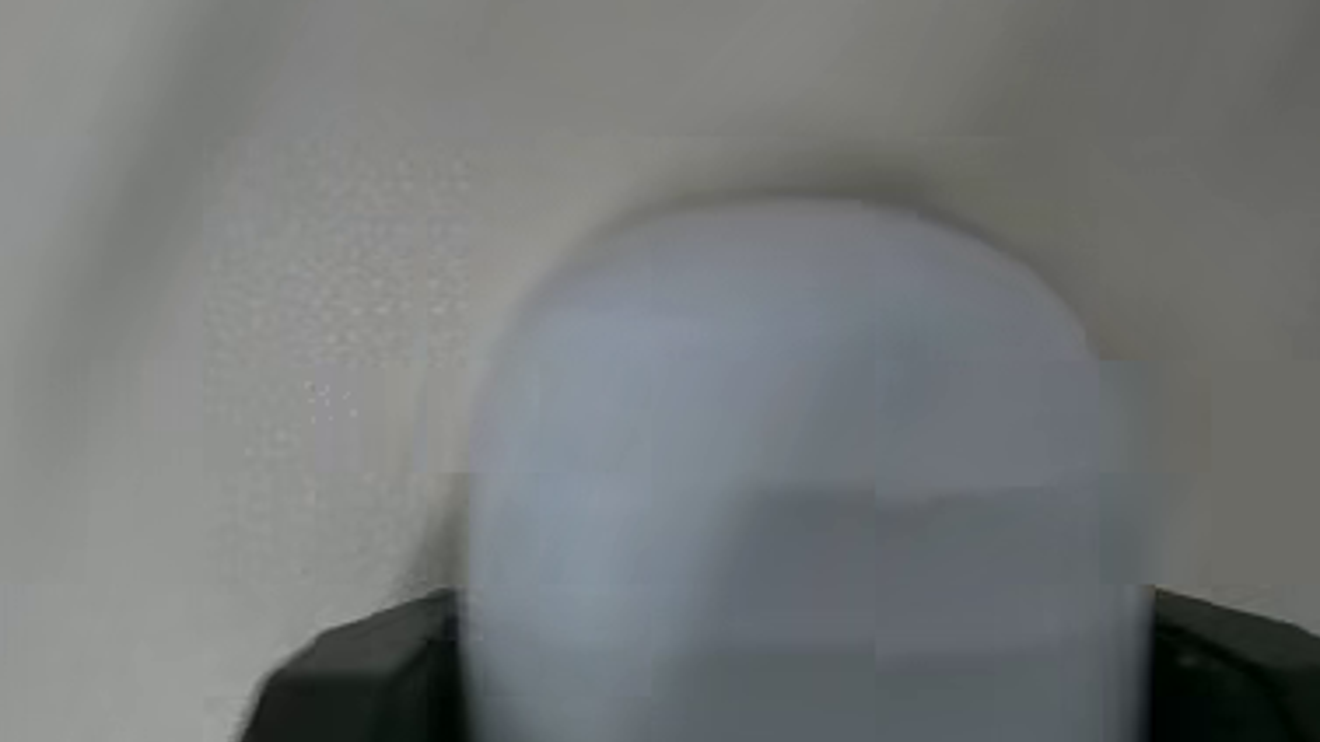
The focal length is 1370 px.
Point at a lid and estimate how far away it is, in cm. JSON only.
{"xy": [793, 495], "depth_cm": 7.8}
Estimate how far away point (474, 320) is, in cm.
9.7
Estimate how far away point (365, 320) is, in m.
0.10
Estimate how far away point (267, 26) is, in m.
0.10
